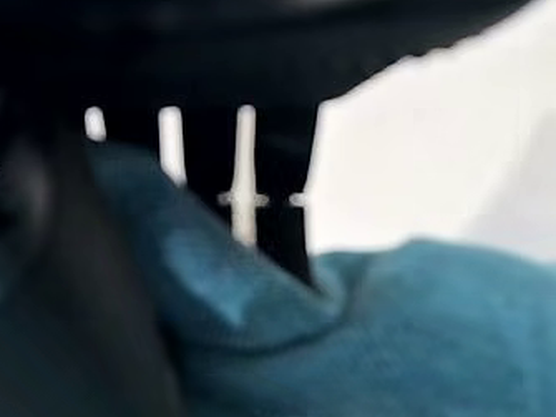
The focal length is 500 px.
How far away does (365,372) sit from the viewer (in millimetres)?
99

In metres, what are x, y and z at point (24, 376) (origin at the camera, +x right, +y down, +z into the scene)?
(-0.036, 0.024, 0.066)

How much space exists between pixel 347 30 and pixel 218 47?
1.7cm

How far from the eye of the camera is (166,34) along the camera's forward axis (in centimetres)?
6.2

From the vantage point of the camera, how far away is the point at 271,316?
92 mm

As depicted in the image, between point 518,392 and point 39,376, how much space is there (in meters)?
0.092

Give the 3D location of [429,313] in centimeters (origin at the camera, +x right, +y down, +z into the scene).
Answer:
(2.9, 2.1, 10.6)

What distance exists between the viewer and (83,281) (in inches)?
2.69

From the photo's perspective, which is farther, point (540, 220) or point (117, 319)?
point (540, 220)

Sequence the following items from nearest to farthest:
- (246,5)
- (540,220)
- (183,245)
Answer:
(246,5), (183,245), (540,220)

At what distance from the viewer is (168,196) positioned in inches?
3.41

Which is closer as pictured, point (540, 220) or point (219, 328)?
point (219, 328)

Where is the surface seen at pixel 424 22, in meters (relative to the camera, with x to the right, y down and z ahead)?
(0.019, -0.024, 0.069)

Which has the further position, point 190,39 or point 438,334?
point 438,334

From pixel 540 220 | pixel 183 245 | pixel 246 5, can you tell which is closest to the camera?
pixel 246 5

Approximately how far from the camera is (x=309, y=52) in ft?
0.232

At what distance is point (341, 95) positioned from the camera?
85 millimetres

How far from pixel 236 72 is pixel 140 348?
4.6 cm

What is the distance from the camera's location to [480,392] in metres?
0.107

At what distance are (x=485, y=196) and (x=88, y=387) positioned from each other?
40.8 centimetres

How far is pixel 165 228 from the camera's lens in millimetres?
85

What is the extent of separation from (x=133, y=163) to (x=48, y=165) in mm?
21
